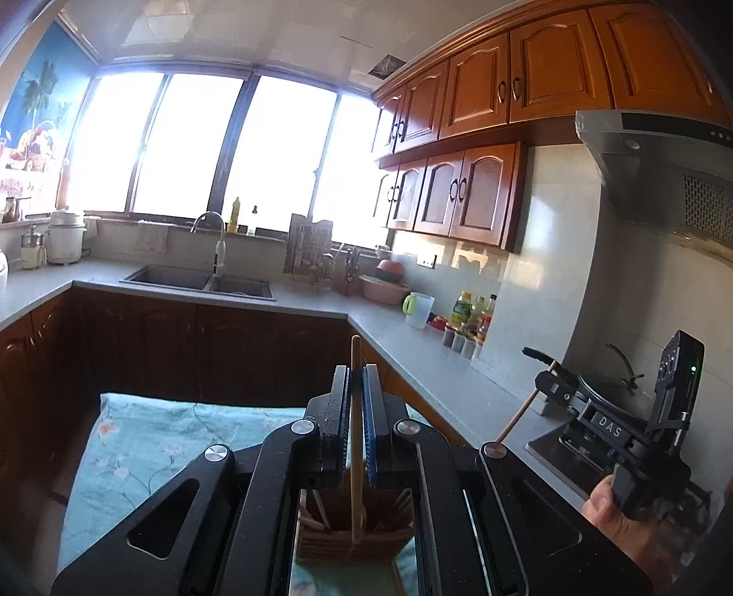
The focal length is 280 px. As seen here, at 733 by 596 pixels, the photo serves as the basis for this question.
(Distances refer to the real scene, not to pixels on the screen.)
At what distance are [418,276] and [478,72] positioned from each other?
129.8 centimetres

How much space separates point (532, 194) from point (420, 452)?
1.057m

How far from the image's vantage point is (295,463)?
0.075 m

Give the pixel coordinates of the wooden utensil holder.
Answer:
[353,534]

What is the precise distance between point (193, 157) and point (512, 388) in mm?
2178

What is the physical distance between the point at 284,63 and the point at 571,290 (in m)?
2.116

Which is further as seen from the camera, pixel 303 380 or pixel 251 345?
pixel 303 380

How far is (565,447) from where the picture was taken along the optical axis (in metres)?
0.509

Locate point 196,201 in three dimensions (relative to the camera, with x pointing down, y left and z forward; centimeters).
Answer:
(-66.7, 105.3, 161.5)

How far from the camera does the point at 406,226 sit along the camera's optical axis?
4.847 feet

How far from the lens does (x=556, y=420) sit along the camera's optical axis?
66.0 cm

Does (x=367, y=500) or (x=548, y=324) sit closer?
(x=367, y=500)

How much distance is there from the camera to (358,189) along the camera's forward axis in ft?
6.540

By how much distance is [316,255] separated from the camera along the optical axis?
162.5 cm

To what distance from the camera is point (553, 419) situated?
0.668 m

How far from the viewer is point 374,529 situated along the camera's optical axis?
258 millimetres

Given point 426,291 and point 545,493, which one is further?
point 426,291

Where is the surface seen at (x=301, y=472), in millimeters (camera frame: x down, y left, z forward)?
(52, 16, 74)

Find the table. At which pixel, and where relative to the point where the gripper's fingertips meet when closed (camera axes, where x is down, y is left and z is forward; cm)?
(138, 454), offset (24.4, 39.0, 21.5)
